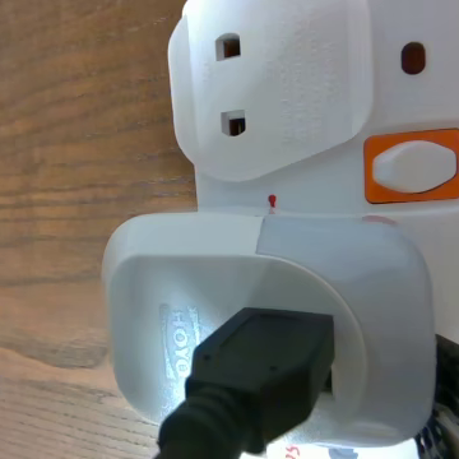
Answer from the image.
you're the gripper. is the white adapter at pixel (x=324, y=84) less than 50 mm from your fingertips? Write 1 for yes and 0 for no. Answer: 0
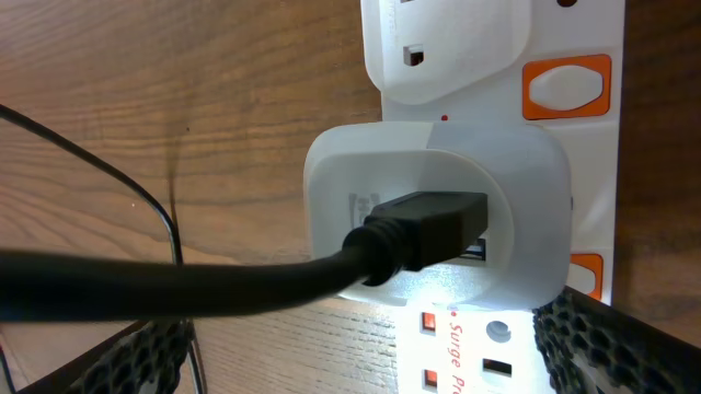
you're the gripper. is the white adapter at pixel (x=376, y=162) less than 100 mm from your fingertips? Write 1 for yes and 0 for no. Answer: 1
